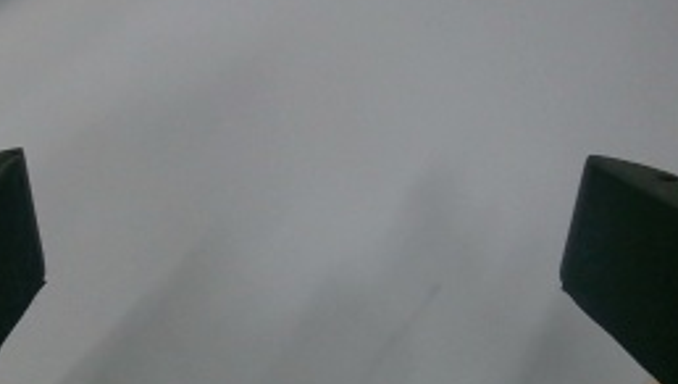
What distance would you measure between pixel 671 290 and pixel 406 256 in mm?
63

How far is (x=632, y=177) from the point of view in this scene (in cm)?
8.7

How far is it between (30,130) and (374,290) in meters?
0.098

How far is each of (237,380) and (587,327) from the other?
0.255 feet

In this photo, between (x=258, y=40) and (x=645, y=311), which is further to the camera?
(x=258, y=40)

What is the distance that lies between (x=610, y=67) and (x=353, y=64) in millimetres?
74

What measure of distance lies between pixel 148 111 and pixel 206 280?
0.051 meters

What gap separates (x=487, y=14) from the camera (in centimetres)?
18.0

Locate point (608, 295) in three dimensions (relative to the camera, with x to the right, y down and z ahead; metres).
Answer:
(0.039, 0.015, 0.090)

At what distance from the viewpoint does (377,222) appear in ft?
0.461

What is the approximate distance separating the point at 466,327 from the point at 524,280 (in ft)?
0.062

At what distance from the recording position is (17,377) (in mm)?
112

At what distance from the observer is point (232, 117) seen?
0.496 feet

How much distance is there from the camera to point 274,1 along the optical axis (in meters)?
0.174

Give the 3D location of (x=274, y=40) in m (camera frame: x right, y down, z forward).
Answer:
(-0.019, -0.044, 0.166)

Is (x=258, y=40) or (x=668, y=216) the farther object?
(x=258, y=40)

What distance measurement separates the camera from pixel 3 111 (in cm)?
14.4

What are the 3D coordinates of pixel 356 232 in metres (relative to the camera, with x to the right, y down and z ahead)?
(0.004, 0.010, 0.139)

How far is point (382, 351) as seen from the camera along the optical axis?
125mm

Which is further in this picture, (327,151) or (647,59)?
(647,59)

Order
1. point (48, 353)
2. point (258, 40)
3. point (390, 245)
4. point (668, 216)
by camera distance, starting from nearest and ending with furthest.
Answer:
point (668, 216) → point (48, 353) → point (390, 245) → point (258, 40)

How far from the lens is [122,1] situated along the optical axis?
0.550 ft

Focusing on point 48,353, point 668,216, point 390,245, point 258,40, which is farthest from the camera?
point 258,40
